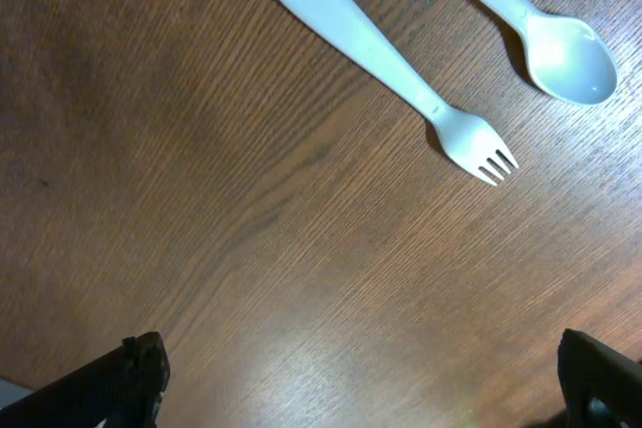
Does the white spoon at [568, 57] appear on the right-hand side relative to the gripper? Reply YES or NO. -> YES
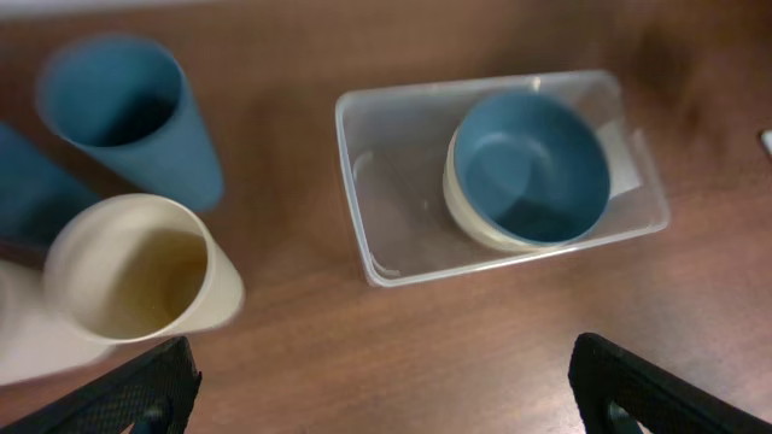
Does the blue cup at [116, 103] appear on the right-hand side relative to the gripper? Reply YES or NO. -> NO
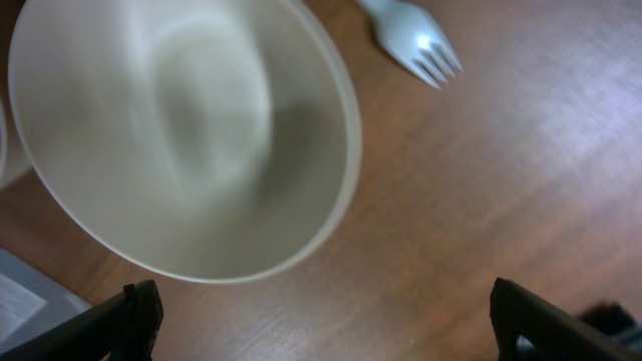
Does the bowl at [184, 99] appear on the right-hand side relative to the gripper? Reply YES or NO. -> NO
